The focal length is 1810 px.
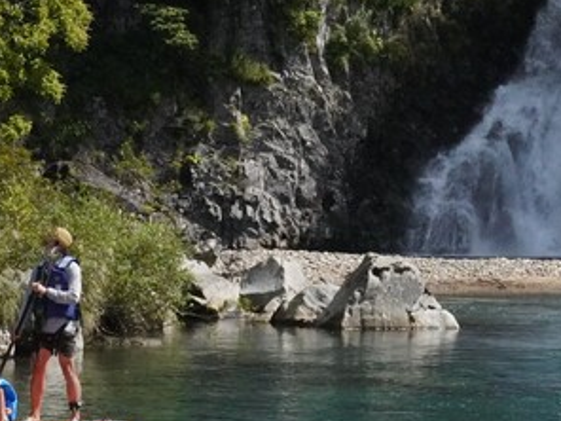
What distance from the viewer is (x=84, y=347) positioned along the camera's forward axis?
1348 inches

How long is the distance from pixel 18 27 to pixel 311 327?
9260mm

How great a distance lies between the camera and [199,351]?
33.8m

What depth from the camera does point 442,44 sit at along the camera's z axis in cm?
7125

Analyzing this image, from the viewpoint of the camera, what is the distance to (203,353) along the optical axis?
3341cm

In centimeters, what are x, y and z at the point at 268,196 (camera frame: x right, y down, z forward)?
(-44, -51, 6573)

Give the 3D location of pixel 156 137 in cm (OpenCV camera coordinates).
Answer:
(-444, -261, 6513)

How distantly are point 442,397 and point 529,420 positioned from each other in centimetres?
266

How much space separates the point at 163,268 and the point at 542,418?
1519 cm

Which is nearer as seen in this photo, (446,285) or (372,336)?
(372,336)

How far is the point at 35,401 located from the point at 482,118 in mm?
50781

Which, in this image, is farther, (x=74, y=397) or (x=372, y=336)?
(x=372, y=336)

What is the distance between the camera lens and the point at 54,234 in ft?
68.5

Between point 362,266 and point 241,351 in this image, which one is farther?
point 362,266

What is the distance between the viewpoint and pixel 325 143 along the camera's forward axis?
6766cm

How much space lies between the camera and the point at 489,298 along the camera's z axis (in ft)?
167

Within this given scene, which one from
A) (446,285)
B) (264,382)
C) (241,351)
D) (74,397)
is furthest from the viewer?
(446,285)

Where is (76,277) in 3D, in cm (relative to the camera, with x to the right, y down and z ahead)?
(-235, 78, 2102)

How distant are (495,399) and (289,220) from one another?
132 ft

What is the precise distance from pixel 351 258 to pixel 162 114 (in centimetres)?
979

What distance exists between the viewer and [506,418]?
24.2 metres

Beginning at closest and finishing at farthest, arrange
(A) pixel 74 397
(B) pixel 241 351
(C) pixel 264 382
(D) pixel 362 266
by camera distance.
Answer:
1. (A) pixel 74 397
2. (C) pixel 264 382
3. (B) pixel 241 351
4. (D) pixel 362 266

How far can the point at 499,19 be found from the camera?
2867 inches
